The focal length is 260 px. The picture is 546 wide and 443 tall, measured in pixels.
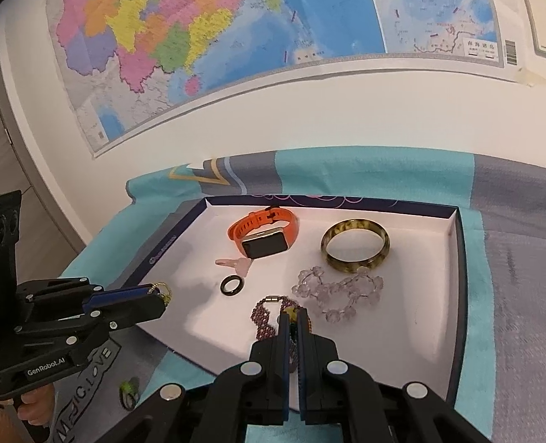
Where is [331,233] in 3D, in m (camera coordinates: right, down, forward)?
(0.055, 0.011, 0.235)

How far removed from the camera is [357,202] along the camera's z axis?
0.230 meters

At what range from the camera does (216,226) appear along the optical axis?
317 millimetres

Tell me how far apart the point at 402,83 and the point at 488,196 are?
0.525 ft

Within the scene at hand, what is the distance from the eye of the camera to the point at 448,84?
195 millimetres

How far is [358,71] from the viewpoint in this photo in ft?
0.789

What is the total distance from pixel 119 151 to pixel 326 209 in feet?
1.816

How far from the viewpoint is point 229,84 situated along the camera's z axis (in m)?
0.322

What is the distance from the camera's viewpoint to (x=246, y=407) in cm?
5.9

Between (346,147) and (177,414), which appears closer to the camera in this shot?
(177,414)

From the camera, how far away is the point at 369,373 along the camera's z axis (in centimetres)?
12.9

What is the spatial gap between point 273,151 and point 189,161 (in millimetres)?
182

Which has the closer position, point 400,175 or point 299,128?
point 400,175

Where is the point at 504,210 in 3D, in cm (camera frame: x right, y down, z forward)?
(26.1, -2.4, 20.2)

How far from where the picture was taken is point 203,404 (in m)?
0.062

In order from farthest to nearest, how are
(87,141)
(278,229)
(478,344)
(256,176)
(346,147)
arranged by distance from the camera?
(87,141) > (256,176) > (346,147) > (278,229) > (478,344)

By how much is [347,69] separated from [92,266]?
0.481m

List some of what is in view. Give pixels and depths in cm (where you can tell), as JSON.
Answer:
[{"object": "white-lined tray", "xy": [434, 268], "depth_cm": 17.4}, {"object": "green-beaded hair tie", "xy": [128, 392]}, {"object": "amber bangle", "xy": [355, 244]}, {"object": "clear bead bracelet", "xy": [339, 295]}, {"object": "black ring", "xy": [232, 285]}, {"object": "orange smartwatch", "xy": [266, 234], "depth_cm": 23.4}]
